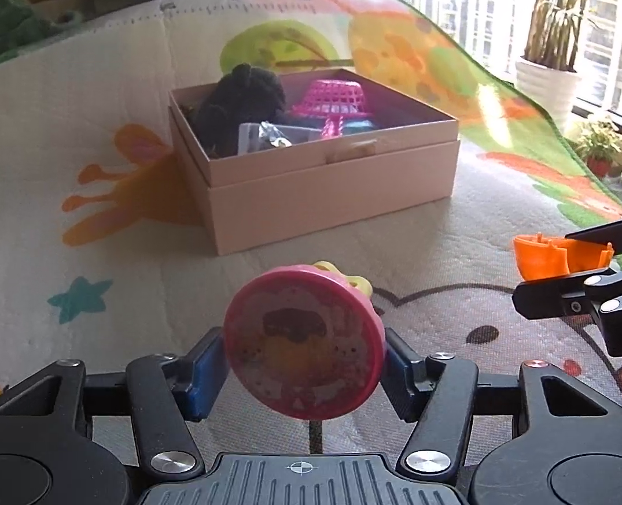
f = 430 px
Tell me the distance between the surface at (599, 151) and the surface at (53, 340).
1.910 metres
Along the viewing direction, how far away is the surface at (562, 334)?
0.224 metres
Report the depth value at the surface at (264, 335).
0.121 metres
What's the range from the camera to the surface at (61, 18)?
0.697 metres
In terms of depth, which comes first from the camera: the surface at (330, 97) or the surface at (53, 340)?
the surface at (53, 340)
